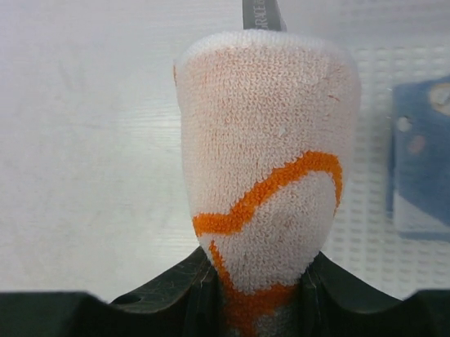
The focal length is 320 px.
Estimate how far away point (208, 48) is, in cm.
9.1
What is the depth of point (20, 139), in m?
0.357
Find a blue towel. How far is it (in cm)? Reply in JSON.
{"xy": [447, 157], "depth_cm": 22.2}
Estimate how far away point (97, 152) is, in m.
0.345
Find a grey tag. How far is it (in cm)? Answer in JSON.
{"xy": [262, 15], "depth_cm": 12.1}
